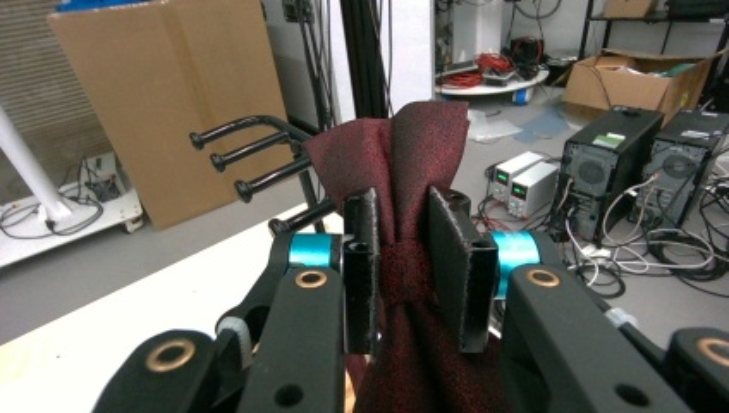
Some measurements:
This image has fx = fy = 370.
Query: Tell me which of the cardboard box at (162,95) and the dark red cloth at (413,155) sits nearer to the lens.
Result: the dark red cloth
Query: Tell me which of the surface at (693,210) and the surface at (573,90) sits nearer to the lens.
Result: the surface at (693,210)
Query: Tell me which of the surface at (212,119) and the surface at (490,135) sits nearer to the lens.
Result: the surface at (212,119)
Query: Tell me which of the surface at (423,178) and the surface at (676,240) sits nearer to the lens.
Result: the surface at (423,178)
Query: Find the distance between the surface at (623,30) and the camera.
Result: approx. 8.3 feet
